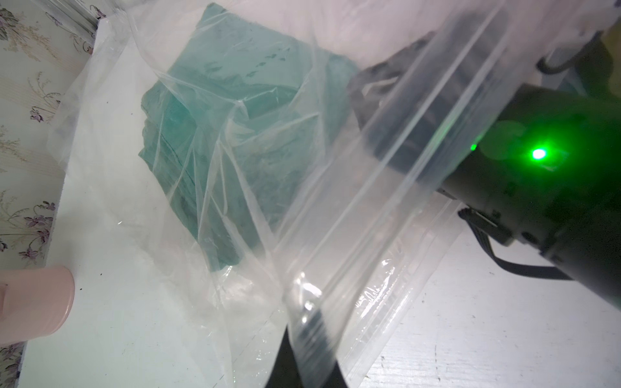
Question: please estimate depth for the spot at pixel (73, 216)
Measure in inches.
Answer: around 14.1 inches

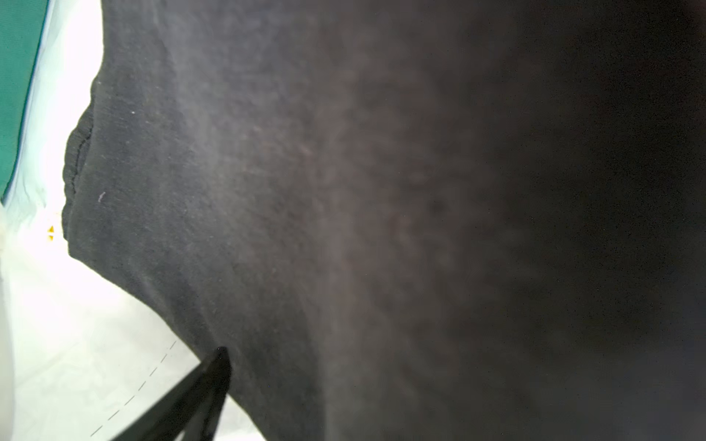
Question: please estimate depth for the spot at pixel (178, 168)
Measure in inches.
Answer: around 3.8 inches

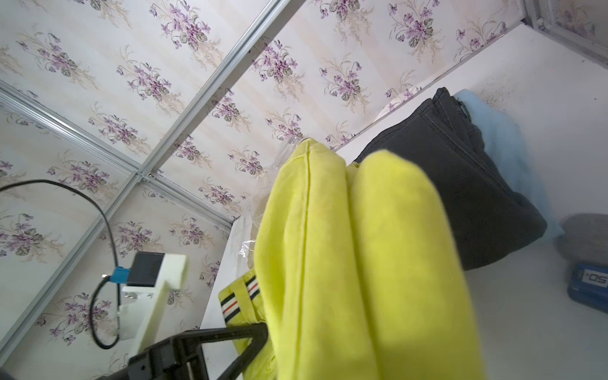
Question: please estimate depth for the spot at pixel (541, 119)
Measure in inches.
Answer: around 14.7 inches

